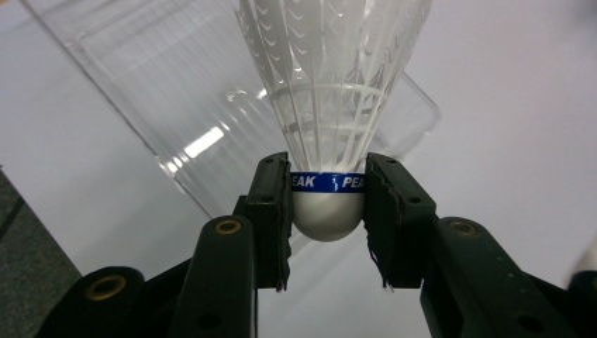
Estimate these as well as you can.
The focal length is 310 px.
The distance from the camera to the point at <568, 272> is 11 in.
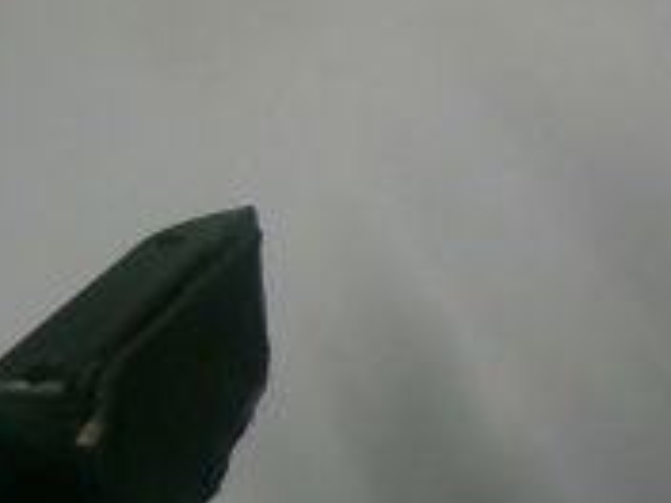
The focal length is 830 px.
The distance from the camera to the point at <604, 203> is 6 in.
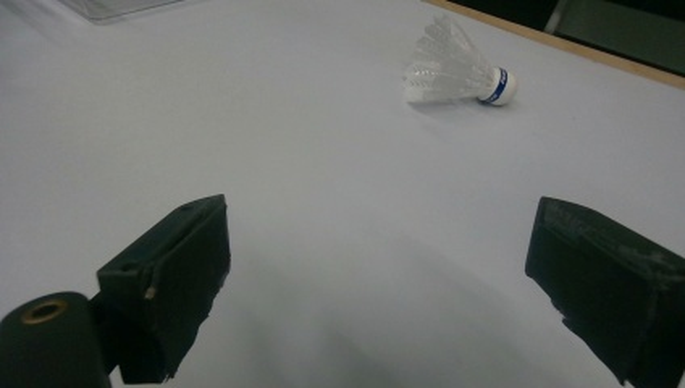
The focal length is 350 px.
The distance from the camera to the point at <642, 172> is 9 in.
